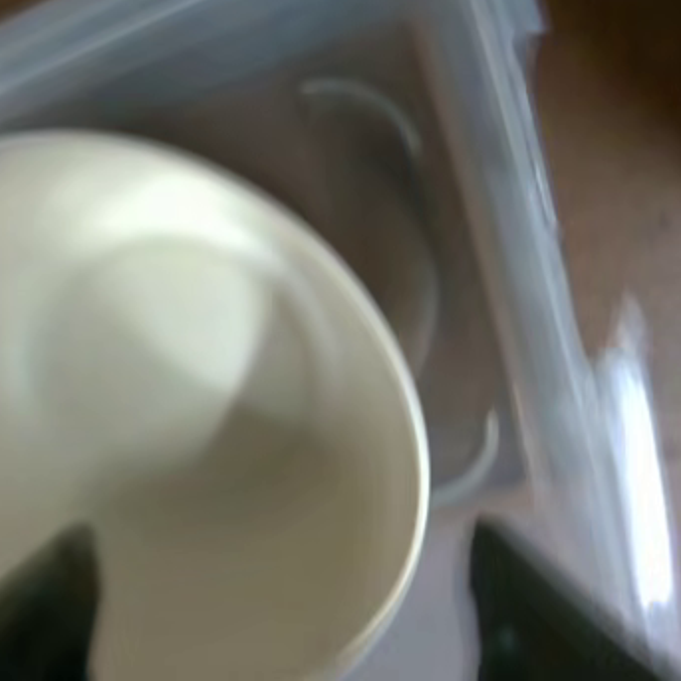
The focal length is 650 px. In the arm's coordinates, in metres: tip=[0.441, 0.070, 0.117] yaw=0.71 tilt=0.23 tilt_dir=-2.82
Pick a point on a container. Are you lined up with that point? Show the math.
Container: pixel (155, 54)
Where the gripper would land: (350, 300)
Gap right in the image ~ -0.065 m
Gap up in the image ~ 0.075 m
Image right, in the arm's axes = (cos(yaw), sin(yaw)) = (cos(0.71), sin(0.71)) = (0.758, 0.652)
Image up, in the arm's axes = (-sin(yaw), cos(yaw)) = (-0.652, 0.758)
Move = gap right * image right + gap up * image up = -0.065 * (0.758, 0.652) + 0.075 * (-0.652, 0.758) = (-0.098, 0.014) m
New position = tip + move = (0.441, 0.070) + (-0.098, 0.014) = (0.343, 0.084) m
Length of the move = sqrt((-0.098)**2 + 0.014**2) = 0.099 m
Lined up (within 0.02 m)? 0.099 >= 0.02, so no
